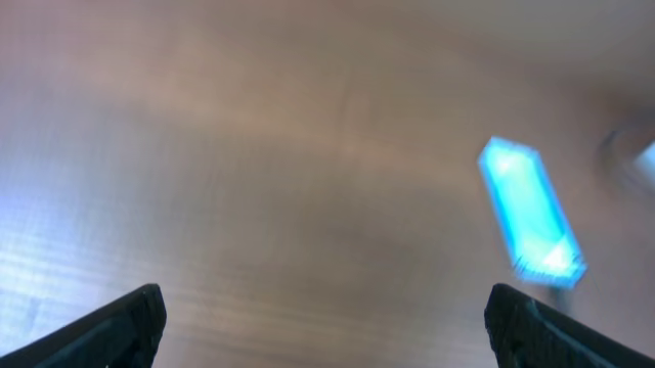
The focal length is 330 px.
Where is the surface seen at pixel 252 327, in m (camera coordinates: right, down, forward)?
(-0.044, 0.084, 0.194)

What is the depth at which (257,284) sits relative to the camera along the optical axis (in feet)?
0.686

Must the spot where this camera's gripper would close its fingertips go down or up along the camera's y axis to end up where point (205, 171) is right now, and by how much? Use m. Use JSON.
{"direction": "up", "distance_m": 0.044}

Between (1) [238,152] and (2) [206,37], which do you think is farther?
(2) [206,37]

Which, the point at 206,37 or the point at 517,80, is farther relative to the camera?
the point at 517,80

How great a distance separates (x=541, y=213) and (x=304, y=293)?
11.03 inches

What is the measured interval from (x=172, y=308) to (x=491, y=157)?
35.5 centimetres

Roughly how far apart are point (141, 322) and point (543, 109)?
1.945 ft

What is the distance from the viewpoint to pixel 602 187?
435 mm

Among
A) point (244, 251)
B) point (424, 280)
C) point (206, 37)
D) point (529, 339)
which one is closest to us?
point (529, 339)

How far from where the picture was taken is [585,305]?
0.981ft

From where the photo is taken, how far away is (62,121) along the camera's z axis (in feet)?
0.745

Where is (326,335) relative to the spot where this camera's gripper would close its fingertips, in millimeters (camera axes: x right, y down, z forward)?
(0, 60, 110)

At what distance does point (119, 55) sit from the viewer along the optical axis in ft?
0.914

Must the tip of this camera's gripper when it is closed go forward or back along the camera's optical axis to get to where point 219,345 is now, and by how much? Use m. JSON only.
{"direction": "forward", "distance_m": 0.088}

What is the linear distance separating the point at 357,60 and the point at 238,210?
10.19 inches

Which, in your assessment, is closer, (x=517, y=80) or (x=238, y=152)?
(x=238, y=152)

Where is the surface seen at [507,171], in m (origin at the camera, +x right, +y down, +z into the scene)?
(0.204, -0.015, 0.376)

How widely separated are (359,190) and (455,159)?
136 millimetres

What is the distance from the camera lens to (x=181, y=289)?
7.57 inches

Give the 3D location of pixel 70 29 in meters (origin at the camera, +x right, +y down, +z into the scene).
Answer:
(-0.218, -0.131, 0.277)

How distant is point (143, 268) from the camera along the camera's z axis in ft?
0.629

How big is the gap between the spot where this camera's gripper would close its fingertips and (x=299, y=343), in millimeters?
120

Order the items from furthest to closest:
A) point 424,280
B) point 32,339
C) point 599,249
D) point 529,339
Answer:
point 599,249, point 424,280, point 32,339, point 529,339

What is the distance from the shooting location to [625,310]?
31.2 cm

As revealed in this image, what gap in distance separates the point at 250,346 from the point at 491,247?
225mm

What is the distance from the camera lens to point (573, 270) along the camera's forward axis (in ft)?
1.048
